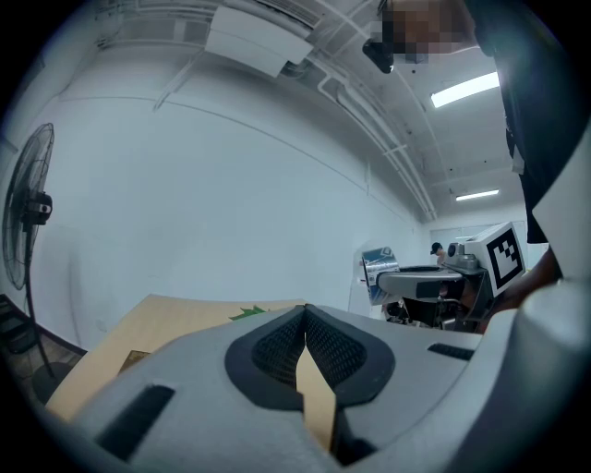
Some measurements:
> How do the tape roll near (x=377, y=260) and point (x=286, y=301) compare, which is closer to the camera?
the tape roll near (x=377, y=260)
> distance from the tape roll near (x=377, y=260) to point (x=341, y=254)? (Unit: m)
1.35 m
> Point (x=380, y=206) from point (x=244, y=128), distance? (Unit: m)
2.21 m
> Give the 3D distance separating point (x=417, y=224) and point (x=286, y=301). (Unit: m)
4.58 m
> Is point (x=380, y=206) in front of point (x=283, y=302), as seen from the camera? True or false?
false
> What's the z-distance of point (x=341, y=254) from the camera? (Unit: m)
1.48 m
> Which has the larger distance to the camera, point (x=417, y=224) or point (x=324, y=207)?
point (x=417, y=224)
